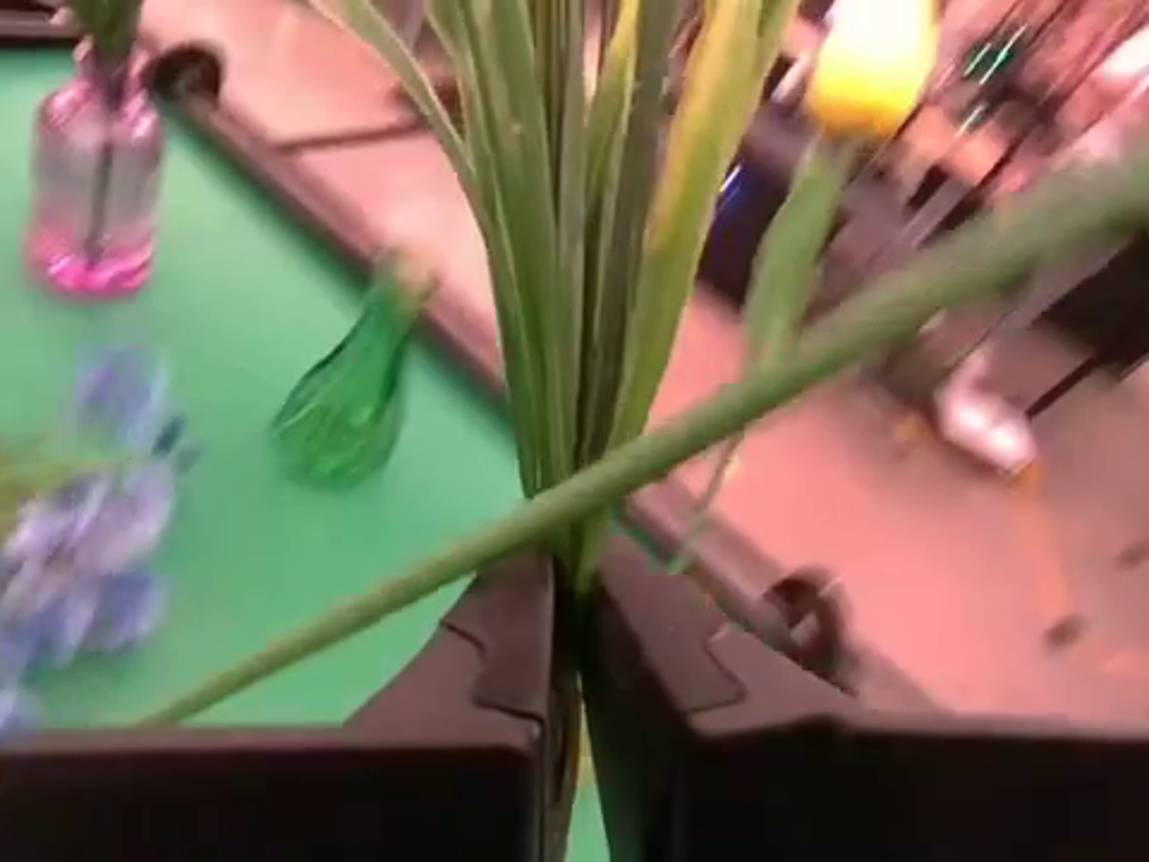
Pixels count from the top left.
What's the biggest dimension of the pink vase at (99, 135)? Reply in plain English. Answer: From one end to the other, the pink vase at (99, 135) is roughly 0.12 meters.
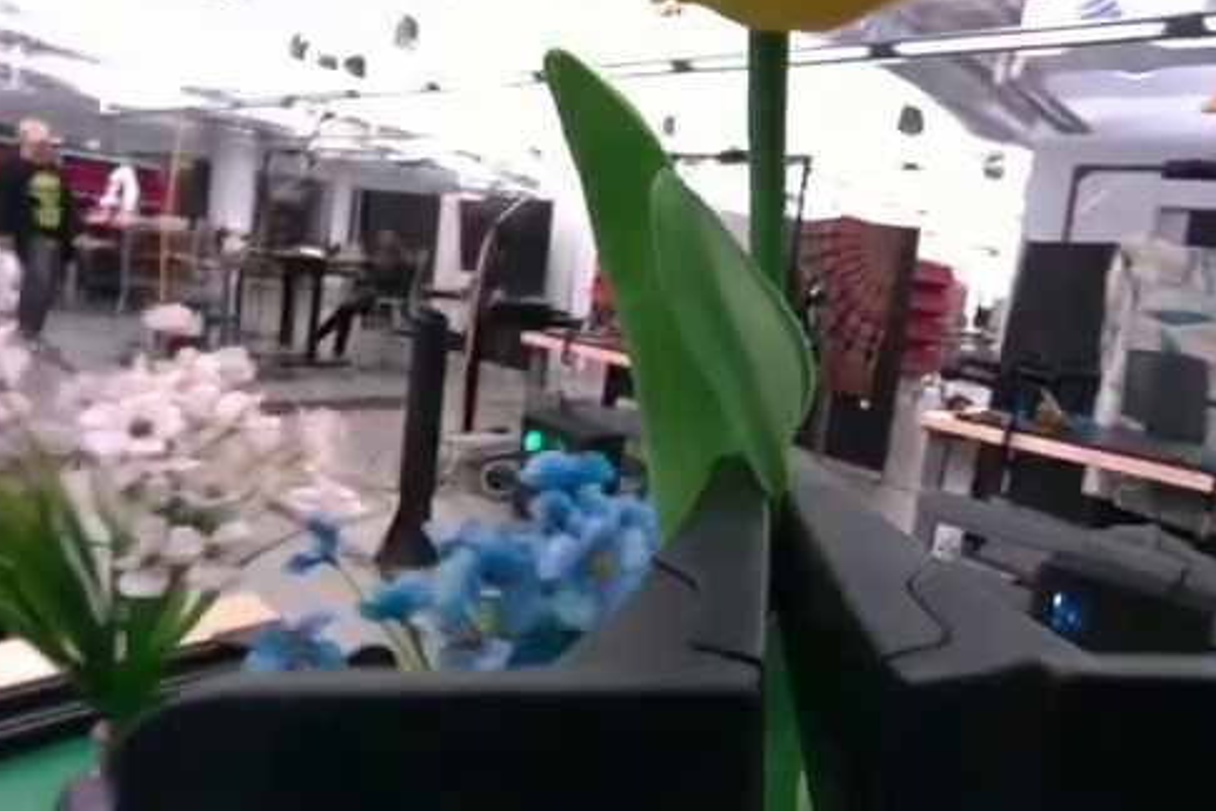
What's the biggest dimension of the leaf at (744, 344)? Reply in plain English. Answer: From one end to the other, the leaf at (744, 344) is roughly 0.04 meters.
